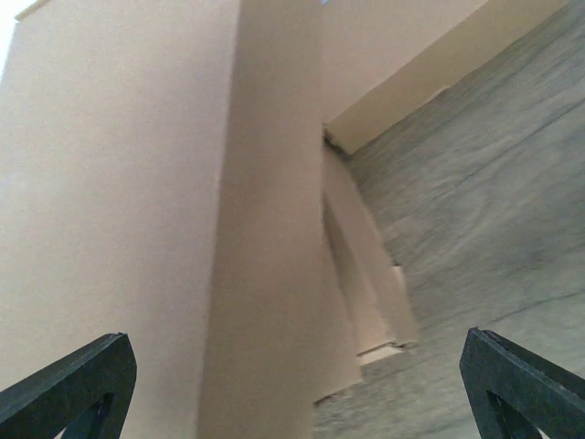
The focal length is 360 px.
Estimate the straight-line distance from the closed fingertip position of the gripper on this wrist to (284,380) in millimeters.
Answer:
34

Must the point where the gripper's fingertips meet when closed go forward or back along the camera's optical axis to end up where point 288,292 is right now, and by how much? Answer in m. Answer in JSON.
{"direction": "forward", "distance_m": 0.034}

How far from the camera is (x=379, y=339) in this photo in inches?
7.65

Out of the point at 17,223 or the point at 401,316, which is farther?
the point at 401,316

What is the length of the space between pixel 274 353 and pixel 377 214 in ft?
0.580

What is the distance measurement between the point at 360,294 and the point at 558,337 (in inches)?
4.68

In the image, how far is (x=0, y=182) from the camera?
0.571 feet

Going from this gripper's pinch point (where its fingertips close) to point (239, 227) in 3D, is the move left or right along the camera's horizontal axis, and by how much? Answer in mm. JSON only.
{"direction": "left", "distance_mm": 18}

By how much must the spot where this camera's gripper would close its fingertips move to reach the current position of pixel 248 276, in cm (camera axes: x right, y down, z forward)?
(-1.6, -1.8, 1.8)

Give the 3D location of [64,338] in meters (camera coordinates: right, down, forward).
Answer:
(-0.083, 0.041, 0.126)

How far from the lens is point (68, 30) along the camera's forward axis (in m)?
0.174

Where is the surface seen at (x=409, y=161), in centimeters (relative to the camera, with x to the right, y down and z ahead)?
(8.6, -4.6, 27.0)

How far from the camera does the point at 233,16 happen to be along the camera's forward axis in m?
0.119

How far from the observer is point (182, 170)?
11.5 centimetres

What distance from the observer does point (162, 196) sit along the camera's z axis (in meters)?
0.117

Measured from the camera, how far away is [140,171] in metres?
0.125

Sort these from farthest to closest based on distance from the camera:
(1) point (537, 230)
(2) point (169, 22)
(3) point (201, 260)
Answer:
1. (1) point (537, 230)
2. (2) point (169, 22)
3. (3) point (201, 260)

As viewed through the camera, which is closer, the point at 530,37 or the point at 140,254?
the point at 140,254

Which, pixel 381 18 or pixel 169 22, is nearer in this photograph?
pixel 169 22

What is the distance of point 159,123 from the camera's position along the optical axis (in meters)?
0.125

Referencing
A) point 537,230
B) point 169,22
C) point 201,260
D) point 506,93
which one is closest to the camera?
point 201,260

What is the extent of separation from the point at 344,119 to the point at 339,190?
2.04 inches

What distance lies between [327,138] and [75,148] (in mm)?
174

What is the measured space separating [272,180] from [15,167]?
0.437 ft

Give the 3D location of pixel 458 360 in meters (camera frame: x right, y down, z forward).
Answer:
(0.104, 0.089, 0.228)

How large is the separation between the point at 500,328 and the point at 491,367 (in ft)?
0.540

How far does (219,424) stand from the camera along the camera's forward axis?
0.320ft
